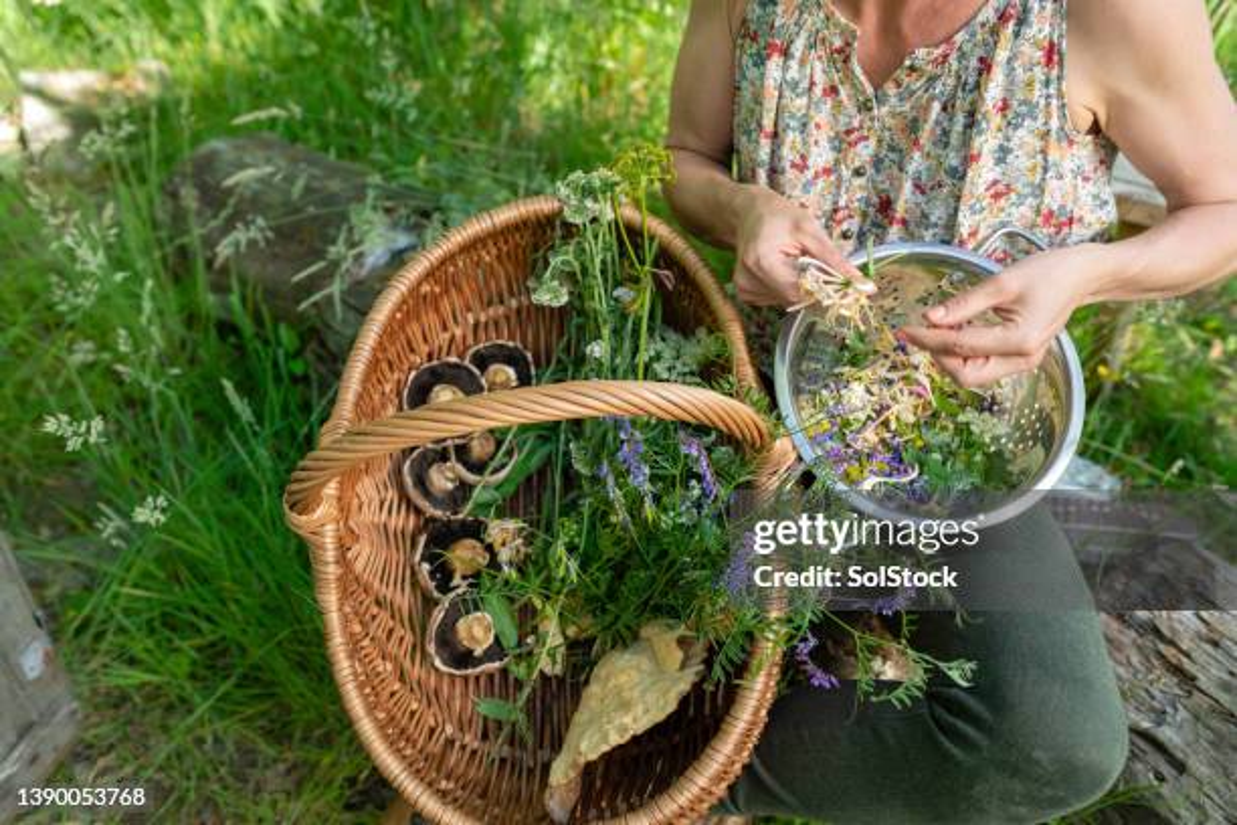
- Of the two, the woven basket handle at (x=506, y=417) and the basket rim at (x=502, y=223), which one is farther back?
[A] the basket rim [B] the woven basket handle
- [A]
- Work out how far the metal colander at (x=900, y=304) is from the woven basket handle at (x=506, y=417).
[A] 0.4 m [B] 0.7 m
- [A]
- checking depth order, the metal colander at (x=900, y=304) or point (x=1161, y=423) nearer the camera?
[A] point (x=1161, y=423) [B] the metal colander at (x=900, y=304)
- [B]
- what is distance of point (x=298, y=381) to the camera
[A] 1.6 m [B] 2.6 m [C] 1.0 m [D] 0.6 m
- [A]
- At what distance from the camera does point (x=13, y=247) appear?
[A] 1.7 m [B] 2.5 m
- [A]
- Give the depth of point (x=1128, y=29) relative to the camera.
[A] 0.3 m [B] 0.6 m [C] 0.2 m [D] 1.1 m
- [D]
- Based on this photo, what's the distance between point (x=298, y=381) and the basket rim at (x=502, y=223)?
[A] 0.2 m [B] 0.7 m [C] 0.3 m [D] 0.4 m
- [D]
